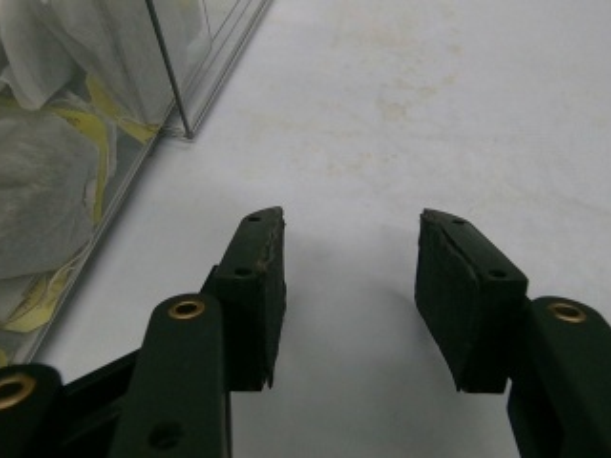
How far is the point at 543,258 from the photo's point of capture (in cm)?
12.1

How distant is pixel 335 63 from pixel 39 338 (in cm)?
13.9

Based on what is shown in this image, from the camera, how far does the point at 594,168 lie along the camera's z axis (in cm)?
14.0

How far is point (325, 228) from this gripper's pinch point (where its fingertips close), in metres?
0.018

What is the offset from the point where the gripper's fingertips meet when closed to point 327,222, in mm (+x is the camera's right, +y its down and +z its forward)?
(-5, -8, 16)

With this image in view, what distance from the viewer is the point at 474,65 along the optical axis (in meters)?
0.170

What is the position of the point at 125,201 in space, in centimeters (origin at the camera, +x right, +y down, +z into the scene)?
(-5.7, -0.9, 13.2)

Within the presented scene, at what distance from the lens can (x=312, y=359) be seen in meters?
0.106

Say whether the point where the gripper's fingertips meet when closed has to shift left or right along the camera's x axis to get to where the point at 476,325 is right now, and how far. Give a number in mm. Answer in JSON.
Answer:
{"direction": "right", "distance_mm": 17}

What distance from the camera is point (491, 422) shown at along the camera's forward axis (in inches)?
3.86

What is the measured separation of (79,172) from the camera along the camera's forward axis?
10.6cm

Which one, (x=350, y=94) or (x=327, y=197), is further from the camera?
(x=350, y=94)

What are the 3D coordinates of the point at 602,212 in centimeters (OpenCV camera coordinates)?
(9.6, -0.5, 13.0)

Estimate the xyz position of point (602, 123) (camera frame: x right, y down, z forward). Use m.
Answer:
(0.112, -0.040, 0.152)

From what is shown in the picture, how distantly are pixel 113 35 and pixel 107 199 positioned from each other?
4.4 cm

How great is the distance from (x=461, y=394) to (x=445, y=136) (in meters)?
0.089

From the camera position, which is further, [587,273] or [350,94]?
[350,94]

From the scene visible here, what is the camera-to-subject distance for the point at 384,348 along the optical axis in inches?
4.24

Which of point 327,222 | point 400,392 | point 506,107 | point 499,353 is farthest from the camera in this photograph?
point 506,107

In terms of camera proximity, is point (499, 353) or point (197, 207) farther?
point (197, 207)

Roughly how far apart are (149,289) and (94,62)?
0.060 metres

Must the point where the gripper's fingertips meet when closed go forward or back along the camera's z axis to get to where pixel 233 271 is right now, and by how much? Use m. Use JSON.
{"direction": "back", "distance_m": 0.040}

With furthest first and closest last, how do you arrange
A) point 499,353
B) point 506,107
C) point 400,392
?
1. point 506,107
2. point 400,392
3. point 499,353

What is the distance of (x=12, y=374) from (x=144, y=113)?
9.1 cm

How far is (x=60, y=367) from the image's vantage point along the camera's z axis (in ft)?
0.338

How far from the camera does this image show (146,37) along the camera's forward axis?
116 mm

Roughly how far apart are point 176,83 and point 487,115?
0.111 meters
